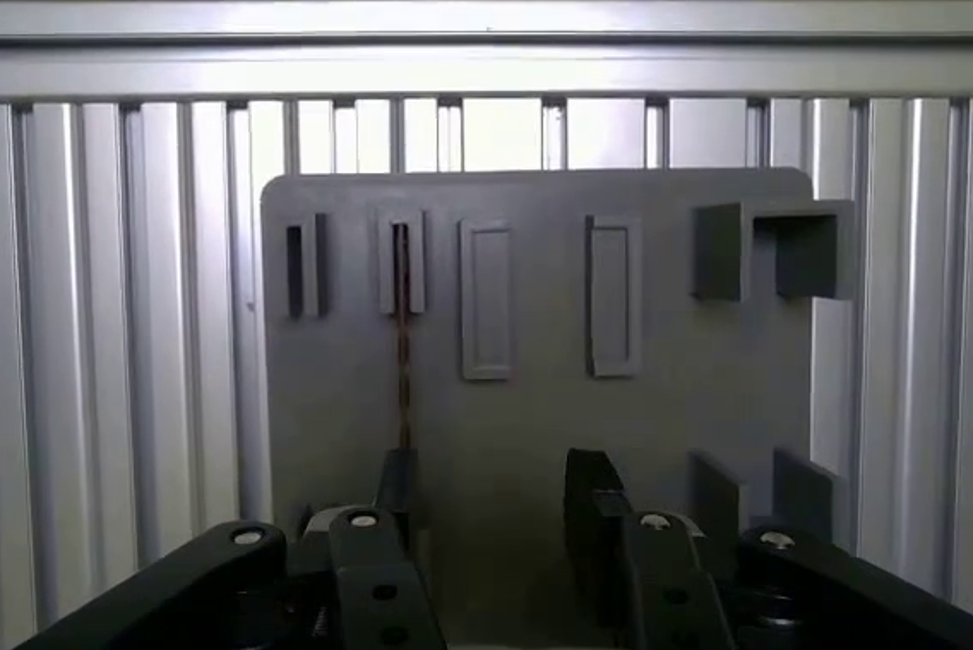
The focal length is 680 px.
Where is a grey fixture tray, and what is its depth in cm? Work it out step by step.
Position in the image: (622, 312)
Edge pixels: (271, 413), (809, 403)
Apparent size = sqrt((809 - 271)^2 + (413 - 403)^2) = 538 px
Actual size ≈ 20.6 cm
Depth = focal length * actual size / apparent size = 680 * 20.6 / 538 = 26.0 cm
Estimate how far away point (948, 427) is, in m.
0.267
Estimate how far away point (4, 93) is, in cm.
25.0
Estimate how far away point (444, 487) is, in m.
0.256
